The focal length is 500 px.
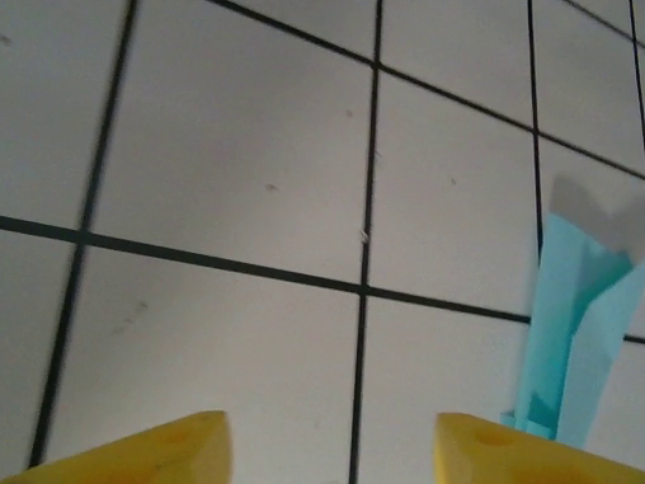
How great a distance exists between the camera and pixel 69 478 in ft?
0.22

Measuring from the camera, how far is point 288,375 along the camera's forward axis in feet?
0.56

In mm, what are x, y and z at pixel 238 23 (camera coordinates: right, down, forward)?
(-32, -83, 193)

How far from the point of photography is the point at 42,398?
0.14m

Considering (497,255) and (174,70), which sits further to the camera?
(497,255)

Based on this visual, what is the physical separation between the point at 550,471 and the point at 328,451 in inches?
4.43

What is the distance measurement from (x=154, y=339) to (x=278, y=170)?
74 mm

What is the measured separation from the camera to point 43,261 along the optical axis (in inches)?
5.67

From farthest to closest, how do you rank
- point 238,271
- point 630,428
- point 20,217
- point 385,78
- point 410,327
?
point 630,428, point 385,78, point 410,327, point 238,271, point 20,217

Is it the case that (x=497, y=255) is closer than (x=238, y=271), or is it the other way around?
(x=238, y=271)

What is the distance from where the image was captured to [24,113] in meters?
0.15

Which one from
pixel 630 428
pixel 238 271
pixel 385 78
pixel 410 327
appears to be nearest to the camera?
pixel 238 271

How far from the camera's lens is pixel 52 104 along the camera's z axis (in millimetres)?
155

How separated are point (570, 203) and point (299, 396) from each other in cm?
18.3

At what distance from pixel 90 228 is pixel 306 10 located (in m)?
0.12

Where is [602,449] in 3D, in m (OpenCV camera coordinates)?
(0.133, 0.099, 0.235)

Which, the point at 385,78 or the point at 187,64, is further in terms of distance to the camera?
the point at 385,78

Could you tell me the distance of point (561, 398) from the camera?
8.89 inches

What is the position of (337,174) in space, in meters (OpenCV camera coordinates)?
(0.006, -0.026, 0.198)

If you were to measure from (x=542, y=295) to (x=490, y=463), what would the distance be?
18.6 cm

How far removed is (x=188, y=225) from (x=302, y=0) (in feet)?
0.36

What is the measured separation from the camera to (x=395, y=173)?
0.21 metres

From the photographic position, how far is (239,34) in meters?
0.19
